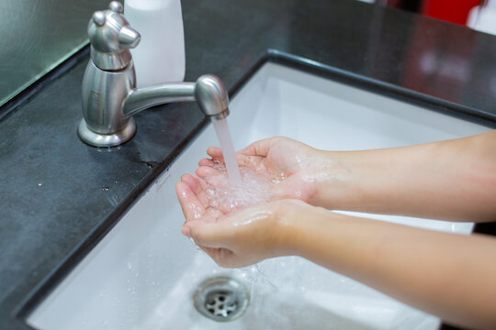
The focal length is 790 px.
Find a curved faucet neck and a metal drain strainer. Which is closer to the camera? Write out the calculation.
Curved faucet neck: at (157, 96), depth ≈ 80.2 cm
Metal drain strainer: at (221, 299), depth ≈ 93.0 cm
Compare the depths: 80.2 < 93.0
Answer: curved faucet neck
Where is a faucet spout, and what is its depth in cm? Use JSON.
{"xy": [182, 93], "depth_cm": 77.5}
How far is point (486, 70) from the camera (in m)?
1.000
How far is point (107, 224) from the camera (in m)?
0.784
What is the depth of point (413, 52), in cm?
102.6
